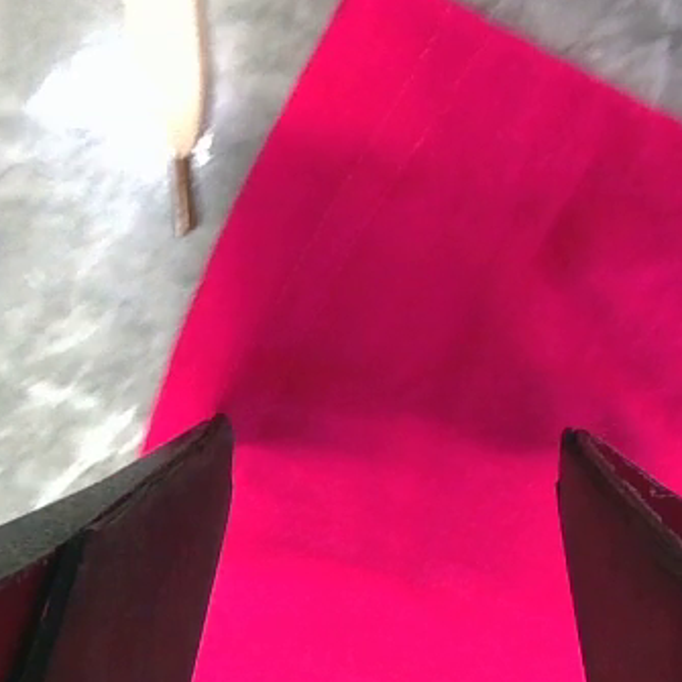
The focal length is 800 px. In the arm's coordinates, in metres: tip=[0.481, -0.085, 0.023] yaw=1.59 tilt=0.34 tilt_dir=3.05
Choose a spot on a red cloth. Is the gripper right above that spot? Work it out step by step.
Red cloth: at (479, 253)
Where the gripper would land: (393, 419)
Gap right in the picture ≈ 0.015 m
Gap up in the picture ≈ 0.036 m
Picture right, in the arm's axes = (cos(yaw), sin(yaw)) = (cos(1.59), sin(1.59)) = (-0.019, 1.000)
Picture up, in the arm's axes = (-sin(yaw), cos(yaw)) = (-1.000, -0.019)
Move = gap right × picture right + gap up × picture up = 0.015 × (-0.019, 1.000) + 0.036 × (-1.000, -0.019) = (-0.036, 0.014) m
New position = tip + move = (0.481, -0.085) + (-0.036, 0.014) = (0.445, -0.071) m
Distance to move = √((-0.036)² + 0.014²) = 0.039 m
Lined up (within 0.02 m)? 0.039 ≥ 0.02, so no
